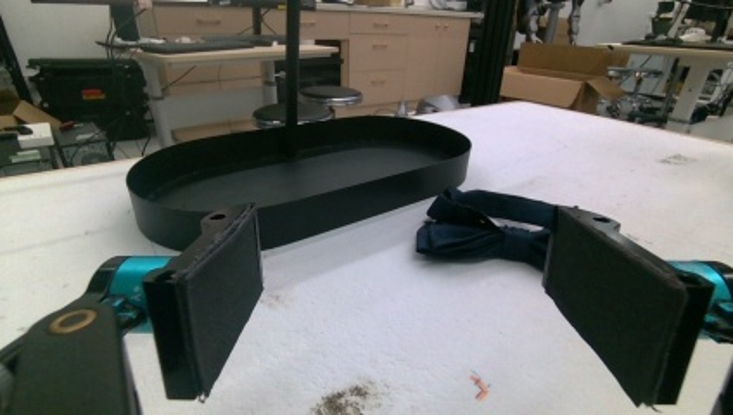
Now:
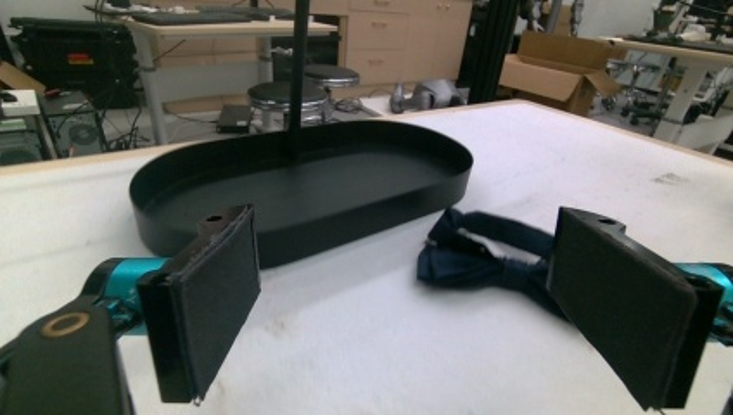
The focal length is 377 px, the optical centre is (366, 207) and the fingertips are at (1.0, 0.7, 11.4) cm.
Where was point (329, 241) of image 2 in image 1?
[327, 223]
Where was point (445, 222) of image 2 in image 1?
[443, 199]
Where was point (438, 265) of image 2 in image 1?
[436, 236]
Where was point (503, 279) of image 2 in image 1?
[505, 247]
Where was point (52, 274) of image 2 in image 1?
[49, 260]
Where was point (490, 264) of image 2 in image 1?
[491, 232]
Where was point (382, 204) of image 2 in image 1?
[379, 185]
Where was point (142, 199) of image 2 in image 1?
[141, 193]
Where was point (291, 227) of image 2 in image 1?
[286, 205]
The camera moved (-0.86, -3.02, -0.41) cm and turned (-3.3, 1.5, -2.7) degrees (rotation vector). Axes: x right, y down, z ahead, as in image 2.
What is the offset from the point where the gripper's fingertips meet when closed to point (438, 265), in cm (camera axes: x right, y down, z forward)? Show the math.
Same point in image 1: (436, 236)
Lens distortion: small
Corrected for the turn = (436, 236) rotated by (3.3, -1.5, 2.7) degrees = (425, 217)
Disparity in y = 217 - 265 = -48 px
Pixels from centre = 217 - 207 = 10 px
Depth = (focal length × move down - pixels from centre × move ahead) / disparity = (377 × (-3.02) - 10 × (-0.41)) / (-48) = (-1138.54 - (-4.1)) / (-48) = -1134.44 / (-48) = 23.6 cm
Right of the camera = (x - centre x) × depth / focal length = (438 - 366) × 23.6 / 377 = 4.5 cm
Down from the camera = (y - centre y) × depth / focal length = (265 - 207) × 23.6 / 377 = 3.6 cm
Offset = (right, down, depth) - fingertips = (4.5, 3.6, 23.6) - (1.0, 0.7, 11.4) = (3.5, 2.9, 12.2) cm
Would the fingertips close on that exact spot? no
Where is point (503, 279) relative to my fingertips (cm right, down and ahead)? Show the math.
Same point in image 1: (505, 247)
Lens distortion: small
Corrected for the turn = (505, 247) rotated by (3.3, -1.5, 2.7) degrees = (492, 231)
Disparity in y = 231 - 279 = -48 px
Pixels from centre = 231 - 207 = 24 px
Depth = (focal length × move down - pixels from centre × move ahead) / disparity = (377 × (-3.02) - 24 × (-0.41)) / (-48) = (-1138.54 - (-9.84)) / (-48) = -1128.7 / (-48) = 23.5 cm
Right of the camera = (x - centre x) × depth / focal length = (503 - 366) × 23.5 / 377 = 8.5 cm
Down from the camera = (y - centre y) × depth / focal length = (279 - 207) × 23.5 / 377 = 4.5 cm
Offset = (right, down, depth) - fingertips = (8.5, 4.5, 23.5) - (1.0, 0.7, 11.4) = (7.5, 3.8, 12.1) cm
Would the fingertips close on that exact spot? no
